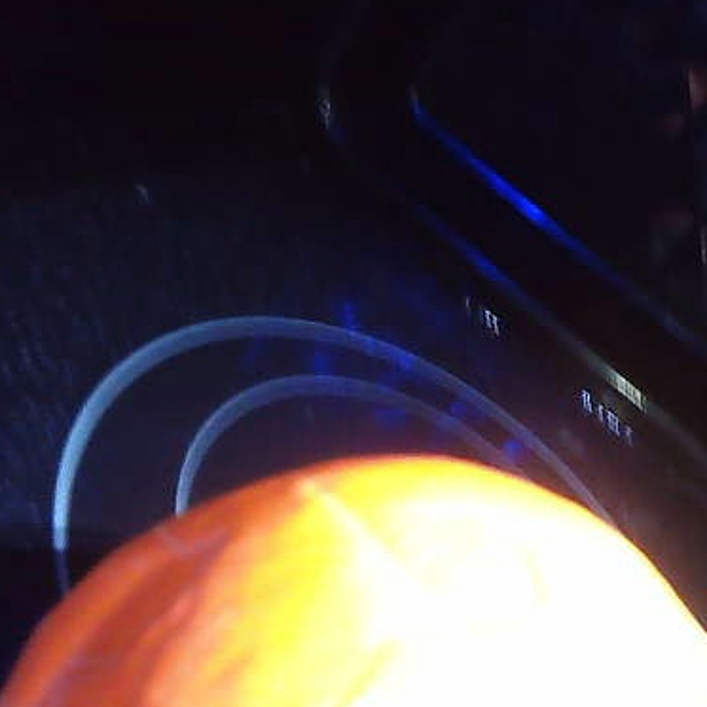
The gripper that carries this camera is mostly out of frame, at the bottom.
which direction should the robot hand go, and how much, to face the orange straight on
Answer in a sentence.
The offset is 0.3 centimetres right and 2.4 centimetres up.
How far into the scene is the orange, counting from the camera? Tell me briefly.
Around 7.3 centimetres.
